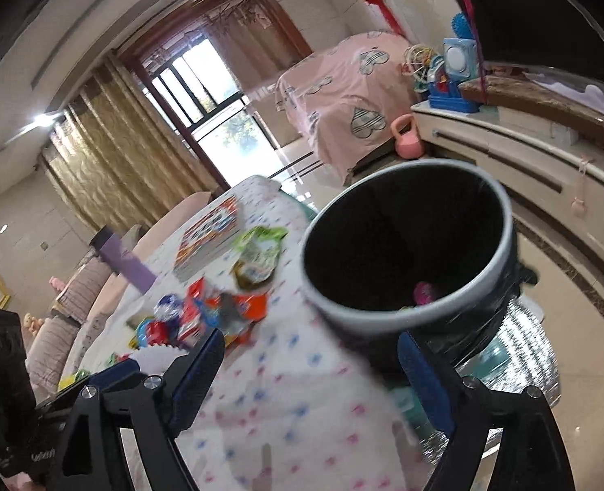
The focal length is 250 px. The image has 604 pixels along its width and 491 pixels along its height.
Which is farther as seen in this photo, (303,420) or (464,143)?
(464,143)

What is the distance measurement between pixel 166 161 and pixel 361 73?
181.7cm

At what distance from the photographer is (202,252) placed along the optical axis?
42.0 centimetres

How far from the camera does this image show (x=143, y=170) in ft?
6.584

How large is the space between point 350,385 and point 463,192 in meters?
0.211

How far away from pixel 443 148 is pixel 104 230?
144.1cm

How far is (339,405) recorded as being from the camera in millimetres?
141

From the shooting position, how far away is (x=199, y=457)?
0.149m

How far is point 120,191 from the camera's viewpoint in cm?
204.9

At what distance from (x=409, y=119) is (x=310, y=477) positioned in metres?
1.520

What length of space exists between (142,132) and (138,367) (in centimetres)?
241.3

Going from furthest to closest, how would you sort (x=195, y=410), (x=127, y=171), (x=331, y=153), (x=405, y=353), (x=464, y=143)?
(x=127, y=171) → (x=331, y=153) → (x=464, y=143) → (x=405, y=353) → (x=195, y=410)

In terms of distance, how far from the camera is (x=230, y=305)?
22.2 cm

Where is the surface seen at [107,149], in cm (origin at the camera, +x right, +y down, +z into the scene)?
(-192.4, -99.3, 179.0)

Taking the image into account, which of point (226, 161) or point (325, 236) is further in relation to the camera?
point (226, 161)

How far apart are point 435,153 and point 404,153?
0.605 ft

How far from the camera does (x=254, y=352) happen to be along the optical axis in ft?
0.723

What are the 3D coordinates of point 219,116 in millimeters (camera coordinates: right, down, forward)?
(-1229, -1938, 3237)

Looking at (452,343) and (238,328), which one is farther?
(238,328)

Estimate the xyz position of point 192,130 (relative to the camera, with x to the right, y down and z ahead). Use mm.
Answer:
(-1671, -1768, 3277)

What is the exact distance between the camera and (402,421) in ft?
0.414

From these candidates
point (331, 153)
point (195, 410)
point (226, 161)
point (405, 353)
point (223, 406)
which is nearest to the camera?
point (195, 410)

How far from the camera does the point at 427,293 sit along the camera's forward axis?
31.5 cm
